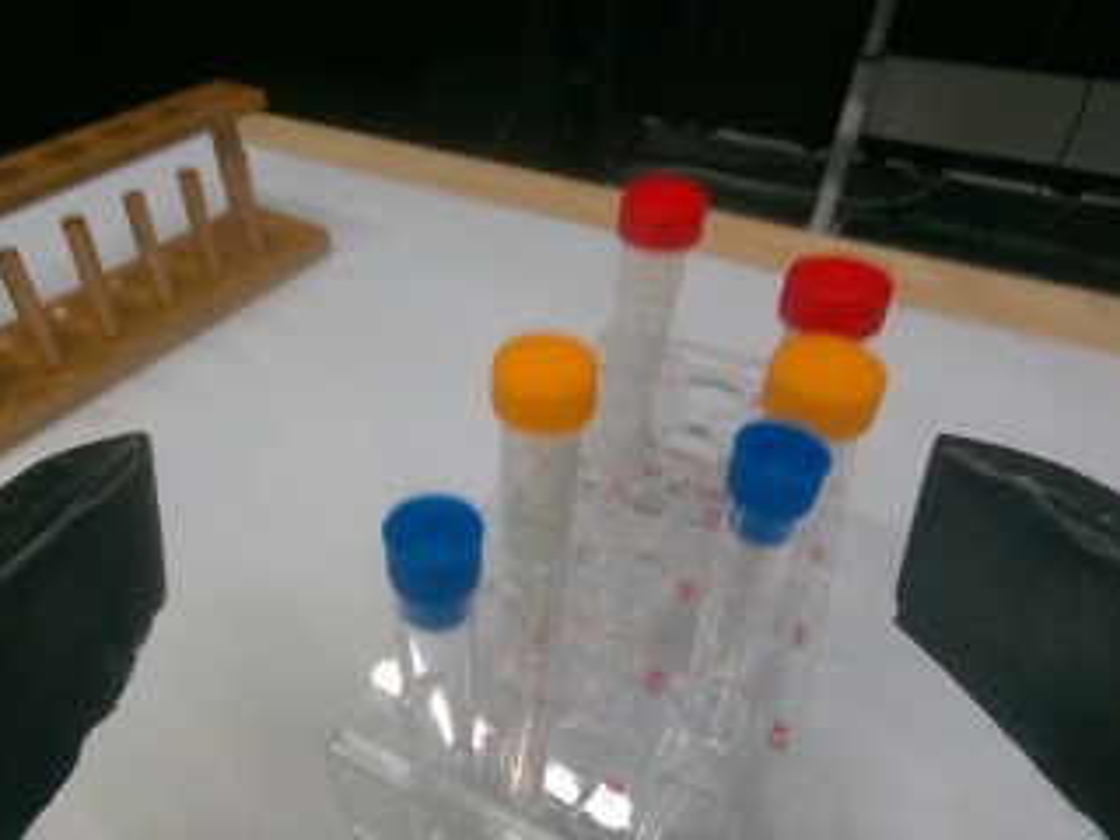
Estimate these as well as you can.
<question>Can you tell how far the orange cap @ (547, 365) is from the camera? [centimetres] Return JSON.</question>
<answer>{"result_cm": 14.6}</answer>
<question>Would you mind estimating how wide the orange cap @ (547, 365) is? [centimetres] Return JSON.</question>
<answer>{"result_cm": 1.9}</answer>
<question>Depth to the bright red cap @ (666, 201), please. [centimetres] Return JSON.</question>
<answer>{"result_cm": 18.7}</answer>
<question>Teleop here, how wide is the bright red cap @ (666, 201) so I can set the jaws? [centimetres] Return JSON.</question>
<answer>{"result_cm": 2.0}</answer>
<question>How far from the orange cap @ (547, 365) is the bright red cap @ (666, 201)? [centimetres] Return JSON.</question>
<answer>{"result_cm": 6.9}</answer>
